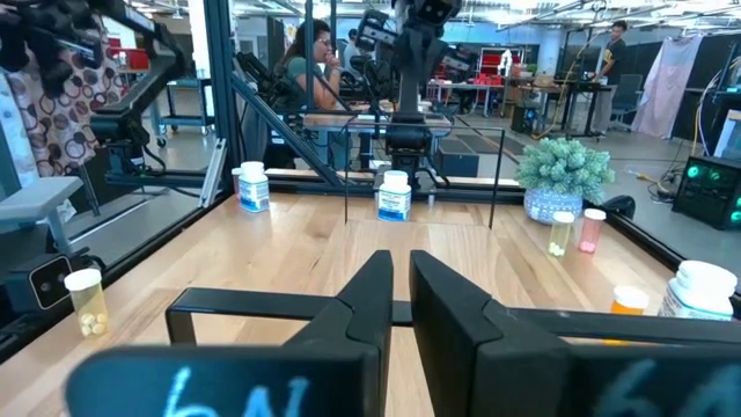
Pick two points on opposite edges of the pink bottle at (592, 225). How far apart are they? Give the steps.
Physical span: about 6.5 cm
Edge pixels: (587, 251), (596, 209)
Span in pixels = sqrt((596 - 587)^2 + (251 - 209)^2) = 43 px
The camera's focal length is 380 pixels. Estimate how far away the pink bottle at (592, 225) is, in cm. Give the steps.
Distance from the camera = focal length * physical span / span in pixels = 380 * 6.5 / 43 = 57.4 cm
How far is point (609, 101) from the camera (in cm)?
412.9
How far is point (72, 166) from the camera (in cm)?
226.4
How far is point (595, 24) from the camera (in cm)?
396.0
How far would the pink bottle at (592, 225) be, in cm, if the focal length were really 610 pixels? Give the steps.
Distance from the camera = focal length * physical span / span in pixels = 610 * 6.5 / 43 = 92.2 cm
